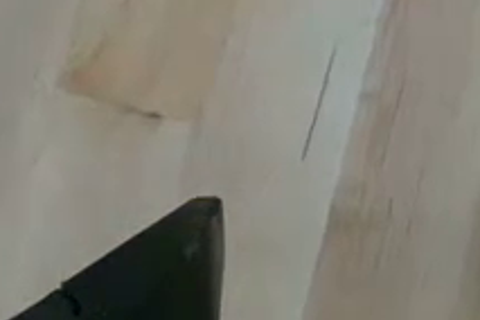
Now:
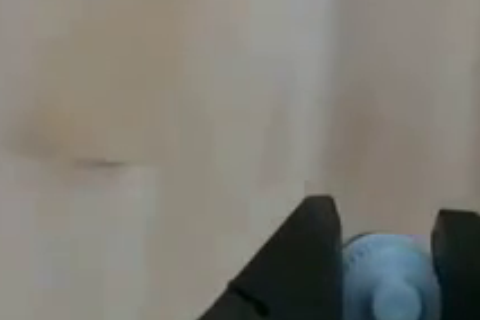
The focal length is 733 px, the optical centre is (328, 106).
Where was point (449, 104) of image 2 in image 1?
[473, 115]
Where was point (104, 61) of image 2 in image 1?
[165, 19]
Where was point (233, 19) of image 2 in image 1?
[291, 2]
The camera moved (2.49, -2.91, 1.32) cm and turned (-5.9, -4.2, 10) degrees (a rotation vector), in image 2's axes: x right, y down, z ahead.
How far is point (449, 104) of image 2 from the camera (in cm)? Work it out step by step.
In image 1: (473, 115)
Lens distortion: small
Corrected for the turn = (473, 115) rotated by (5.9, 4.2, -10) degrees = (523, 8)
Disparity in y = 8 - 104 = -96 px
Pixels from centre = 8 - 106 = -98 px
Depth = (focal length · move down - pixels from centre · move ahead) / disparity = (733 · (-2.91) - (-98) · 1.32) / (-96) = (-2133.03 - (-129.36)) / (-96) = -2003.67 / (-96) = 20.9 cm
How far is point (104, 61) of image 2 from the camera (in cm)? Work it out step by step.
In image 1: (165, 19)
Lens distortion: small
Corrected for the turn = (165, 19) rotated by (5.9, 4.2, -10) degrees = (199, -31)
Disparity in x = 199 - 104 = 95 px
Pixels from centre = 199 - 328 = -129 px
Depth = (focal length · move right - pixels from centre · move ahead) / disparity = (733 · 2.49 - (-129) · 1.32) / 95 = (1825.17 - (-170.28)) / 95 = 1995.45 / 95 = 21.0 cm
